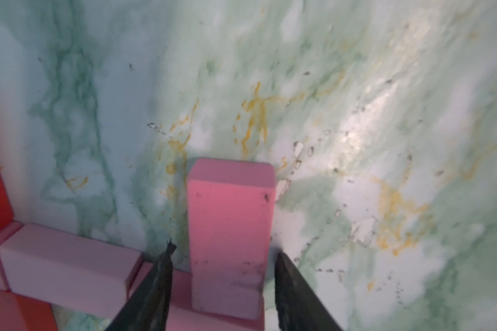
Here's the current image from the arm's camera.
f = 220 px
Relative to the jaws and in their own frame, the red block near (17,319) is 0.107 metres to the left, 0.043 metres down and 0.001 metres forward.
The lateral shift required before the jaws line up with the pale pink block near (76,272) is 0.062 metres to the left.
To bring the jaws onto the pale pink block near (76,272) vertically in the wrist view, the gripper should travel 0.003 metres down.
